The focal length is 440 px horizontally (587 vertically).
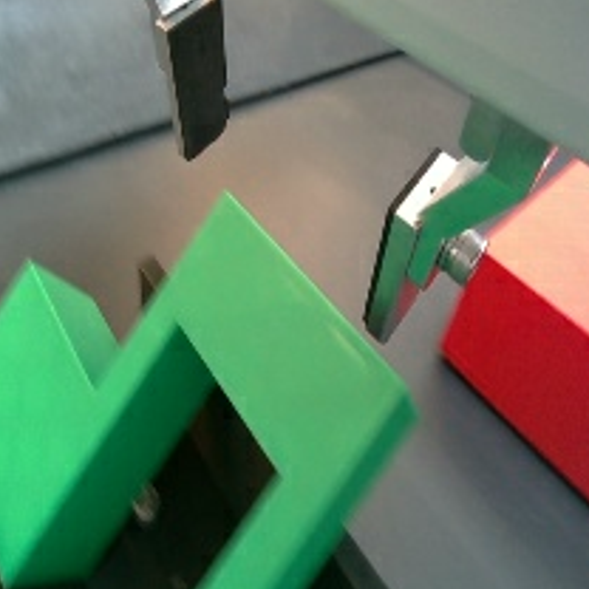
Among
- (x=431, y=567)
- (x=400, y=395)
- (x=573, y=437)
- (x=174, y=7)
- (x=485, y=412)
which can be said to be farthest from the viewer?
(x=485, y=412)

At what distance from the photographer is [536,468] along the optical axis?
202 mm

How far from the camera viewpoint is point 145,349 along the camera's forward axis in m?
0.113

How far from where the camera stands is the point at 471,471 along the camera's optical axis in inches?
7.70

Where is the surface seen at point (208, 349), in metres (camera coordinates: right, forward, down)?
(-0.021, 0.106, 0.010)

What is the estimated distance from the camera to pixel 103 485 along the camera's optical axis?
0.120 m

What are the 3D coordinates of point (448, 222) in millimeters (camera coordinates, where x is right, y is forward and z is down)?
(34, 100, -12)

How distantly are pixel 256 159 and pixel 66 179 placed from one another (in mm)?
126

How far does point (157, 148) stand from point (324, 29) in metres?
0.201

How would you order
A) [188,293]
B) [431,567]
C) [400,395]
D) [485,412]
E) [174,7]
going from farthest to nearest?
[485,412] → [431,567] → [174,7] → [188,293] → [400,395]

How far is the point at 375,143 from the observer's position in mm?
358

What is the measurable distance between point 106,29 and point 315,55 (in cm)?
19.0

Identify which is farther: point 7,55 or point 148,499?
point 7,55

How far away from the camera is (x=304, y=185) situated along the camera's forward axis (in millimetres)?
306

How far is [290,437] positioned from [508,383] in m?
0.149

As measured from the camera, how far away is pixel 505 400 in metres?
0.210

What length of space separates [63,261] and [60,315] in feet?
0.363

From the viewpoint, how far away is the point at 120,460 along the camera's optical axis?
0.120 meters

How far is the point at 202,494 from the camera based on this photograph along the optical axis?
0.524 feet

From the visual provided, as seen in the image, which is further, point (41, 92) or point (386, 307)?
point (41, 92)

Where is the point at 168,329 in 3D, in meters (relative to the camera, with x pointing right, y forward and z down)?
(-0.033, 0.112, 0.007)

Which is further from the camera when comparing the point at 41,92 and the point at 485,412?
the point at 41,92

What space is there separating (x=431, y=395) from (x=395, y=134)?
0.678 ft
